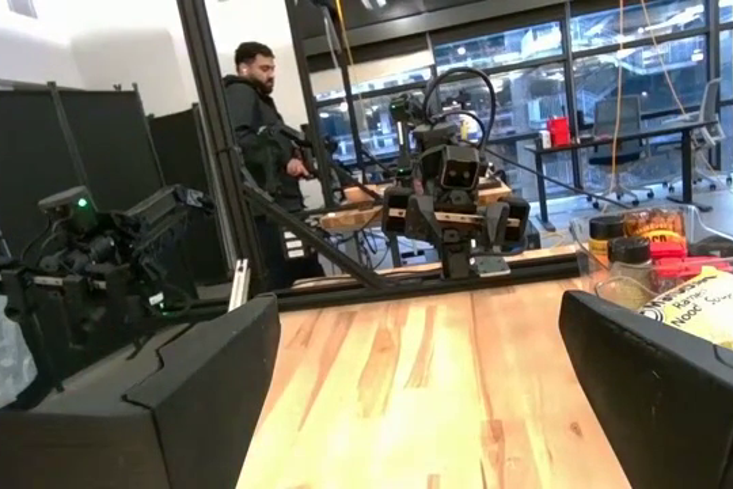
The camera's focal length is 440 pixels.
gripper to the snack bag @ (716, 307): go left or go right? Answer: right
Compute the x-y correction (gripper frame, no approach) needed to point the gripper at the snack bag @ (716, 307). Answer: 0.241 m to the right, 0.110 m down
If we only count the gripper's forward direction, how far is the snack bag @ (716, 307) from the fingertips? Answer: 0.203 m
